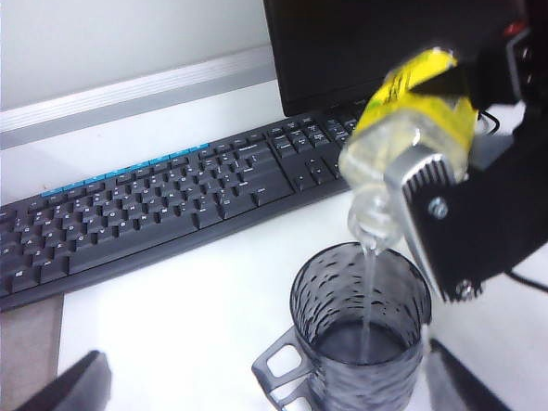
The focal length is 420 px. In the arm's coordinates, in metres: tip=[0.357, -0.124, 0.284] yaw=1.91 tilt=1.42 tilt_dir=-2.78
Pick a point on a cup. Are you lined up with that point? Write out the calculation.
Cup: pixel (347, 378)
Going straight down, the gripper lands: below the image
Offset right in the image ≈ 0.018 m
Offset up in the image ≈ 0.062 m
Image right, in the arm's axes = (cos(yaw), sin(yaw)) = (cos(1.91), sin(1.91)) = (-0.333, 0.943)
Image up, in the arm's axes = (-sin(yaw), cos(yaw)) = (-0.943, -0.333)
Move = offset right × image right + offset up × image up = 0.018 × (-0.333, 0.943) + 0.062 × (-0.943, -0.333) = (-0.064, -0.004) m
Target = tip + move = (0.357, -0.124) + (-0.064, -0.004) = (0.293, -0.128) m
Length of the move = √((-0.064)² + (-0.004)²) = 0.064 m
Lined up (within 0.02 m)? 0.064 ≥ 0.02, so no
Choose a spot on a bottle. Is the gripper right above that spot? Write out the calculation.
Bottle: pixel (392, 132)
Going straight down, the gripper lands: below the image
Offset right in the image ≈ 0.045 m
Offset up in the image ≈ 0.100 m
Image right, in the arm's axes = (cos(yaw), sin(yaw)) = (cos(1.91), sin(1.91)) = (-0.333, 0.943)
Image up, in the arm's axes = (-sin(yaw), cos(yaw)) = (-0.943, -0.333)
Move = offset right × image right + offset up × image up = 0.045 × (-0.333, 0.943) + 0.100 × (-0.943, -0.333) = (-0.109, 0.009) m
Target = tip + move = (0.357, -0.124) + (-0.109, 0.009) = (0.248, -0.115) m
Length of the move = √((-0.109)² + 0.009²) = 0.109 m
Lined up (within 0.02 m)? 0.109 ≥ 0.02, so no
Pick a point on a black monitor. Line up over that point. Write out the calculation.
Black monitor: pixel (345, 23)
Going straight down, the gripper lands: below the image
Offset right in the image ≈ 0.038 m
Offset up in the image ≈ 0.318 m
Image right, in the arm's axes = (cos(yaw), sin(yaw)) = (cos(1.91), sin(1.91)) = (-0.333, 0.943)
Image up, in the arm's axes = (-sin(yaw), cos(yaw)) = (-0.943, -0.333)
Move = offset right × image right + offset up × image up = 0.038 × (-0.333, 0.943) + 0.318 × (-0.943, -0.333) = (-0.313, -0.070) m
Target = tip + move = (0.357, -0.124) + (-0.313, -0.070) = (0.044, -0.194) m
Length of the move = √((-0.313)² + (-0.070)²) = 0.321 m
Lined up before moving (within 0.02 m)? 0.321 ≥ 0.02, so no
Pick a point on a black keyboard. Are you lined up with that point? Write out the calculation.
Black keyboard: pixel (81, 234)
Going straight down, the gripper lands: below the image
Offset right in the image ≈ -0.223 m
Offset up in the image ≈ 0.236 m
Image right, in the arm's axes = (cos(yaw), sin(yaw)) = (cos(1.91), sin(1.91)) = (-0.333, 0.943)
Image up, in the arm's axes = (-sin(yaw), cos(yaw)) = (-0.943, -0.333)
Move = offset right × image right + offset up × image up = -0.223 × (-0.333, 0.943) + 0.236 × (-0.943, -0.333) = (-0.148, -0.289) m
Target = tip + move = (0.357, -0.124) + (-0.148, -0.289) = (0.209, -0.413) m
Length of the move = √((-0.148)² + (-0.289)²) = 0.325 m
Lined up (within 0.02 m)? 0.325 ≥ 0.02, so no
